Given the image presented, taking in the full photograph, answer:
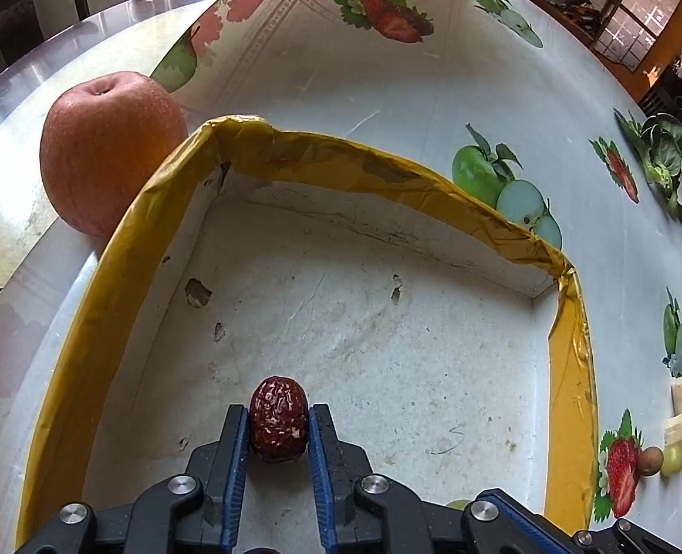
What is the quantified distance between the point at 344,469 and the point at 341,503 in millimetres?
13

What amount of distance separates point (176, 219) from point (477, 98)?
22.5 cm

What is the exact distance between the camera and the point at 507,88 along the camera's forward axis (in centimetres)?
24.3

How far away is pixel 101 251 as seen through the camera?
0.141 meters

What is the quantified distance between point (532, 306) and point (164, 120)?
0.198 m

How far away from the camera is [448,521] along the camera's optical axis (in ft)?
0.219

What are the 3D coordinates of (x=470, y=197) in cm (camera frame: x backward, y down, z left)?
(-15.3, -3.6, -5.9)

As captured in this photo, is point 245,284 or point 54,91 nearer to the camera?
point 245,284

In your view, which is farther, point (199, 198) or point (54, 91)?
point (54, 91)

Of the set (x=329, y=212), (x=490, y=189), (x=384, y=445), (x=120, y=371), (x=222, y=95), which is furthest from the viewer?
(x=490, y=189)

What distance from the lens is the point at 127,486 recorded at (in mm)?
95

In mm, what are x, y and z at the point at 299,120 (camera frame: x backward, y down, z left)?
(-192, -90, 21)

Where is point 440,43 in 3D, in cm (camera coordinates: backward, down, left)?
(-23.9, -18.7, -8.7)

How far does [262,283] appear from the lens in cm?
14.4

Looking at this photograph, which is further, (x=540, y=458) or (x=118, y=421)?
(x=540, y=458)

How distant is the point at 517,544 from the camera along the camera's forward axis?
5.3 centimetres

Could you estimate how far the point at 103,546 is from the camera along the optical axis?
4.9 centimetres

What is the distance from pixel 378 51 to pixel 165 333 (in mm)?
228

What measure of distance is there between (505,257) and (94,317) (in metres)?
0.172

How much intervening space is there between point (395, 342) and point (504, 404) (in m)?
0.064

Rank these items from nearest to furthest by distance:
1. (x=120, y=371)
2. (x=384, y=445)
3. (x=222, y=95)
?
(x=120, y=371) < (x=384, y=445) < (x=222, y=95)

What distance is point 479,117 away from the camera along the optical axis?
22.4cm

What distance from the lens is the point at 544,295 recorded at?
17.4 cm
